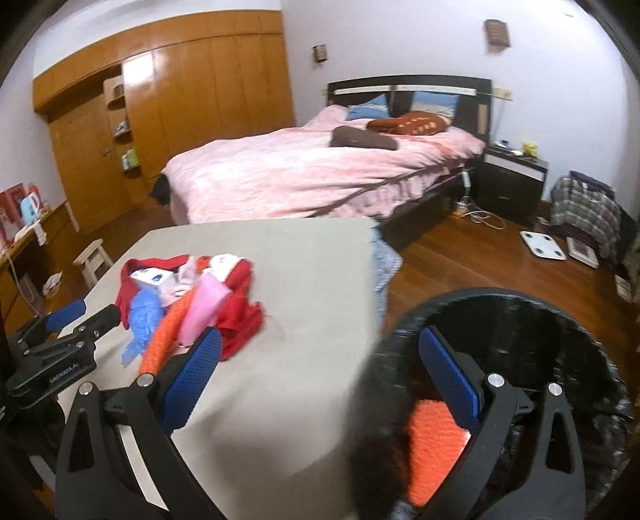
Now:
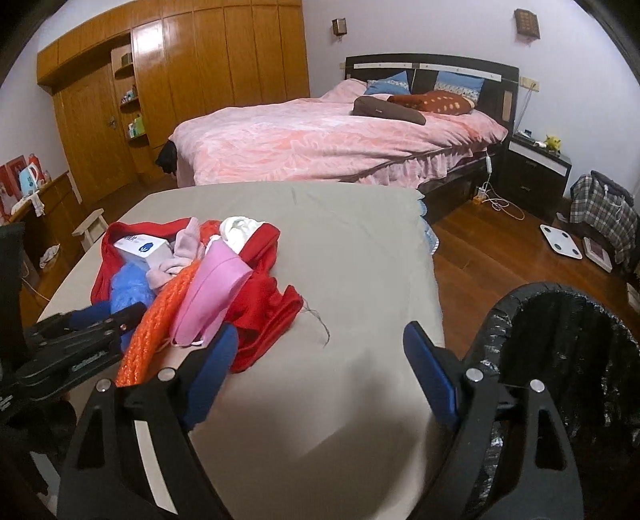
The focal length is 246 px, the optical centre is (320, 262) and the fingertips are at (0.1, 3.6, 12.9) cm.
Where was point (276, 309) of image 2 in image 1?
[248, 317]
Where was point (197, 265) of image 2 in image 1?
[195, 289]
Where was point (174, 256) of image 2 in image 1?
[179, 284]
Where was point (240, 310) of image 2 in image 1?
[223, 318]
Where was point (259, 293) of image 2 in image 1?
[236, 306]
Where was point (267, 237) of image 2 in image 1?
[244, 268]
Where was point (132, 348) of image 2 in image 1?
[151, 348]
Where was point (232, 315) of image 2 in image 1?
[218, 321]
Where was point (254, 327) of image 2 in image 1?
[234, 328]
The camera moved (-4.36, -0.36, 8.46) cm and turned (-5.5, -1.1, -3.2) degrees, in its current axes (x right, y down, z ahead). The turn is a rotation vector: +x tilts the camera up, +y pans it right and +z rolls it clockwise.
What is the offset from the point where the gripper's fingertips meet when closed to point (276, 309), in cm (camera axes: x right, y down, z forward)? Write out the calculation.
Same point in image 1: (248, 317)
Lens distortion: too large to triangulate
Depth by eye ≈ 15.8 cm
Right of the camera = (x - centre x) × depth / focal length = (276 - 320) × 15.8 / 246 = -2.8 cm
Down from the camera = (y - centre y) × depth / focal length = (309 - 262) × 15.8 / 246 = 3.0 cm
From the fingertips = (right, down, depth) - fingertips = (-2.8, 3.0, 15.8) - (0.1, 3.6, 12.9) = (-2.9, -0.6, 2.9) cm
Between the fingers? no
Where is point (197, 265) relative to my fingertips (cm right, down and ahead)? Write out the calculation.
Same point in image 1: (195, 289)
Lens distortion: too large to triangulate
Depth by eye ≈ 18.0 cm
Right of the camera ≈ -10.0 cm
Down from the camera ≈ 0.2 cm
From the fingertips = (right, down, depth) - fingertips = (-10.0, 0.2, 18.0) - (0.1, 3.6, 12.9) = (-10.1, -3.4, 5.1) cm
Between the fingers? no
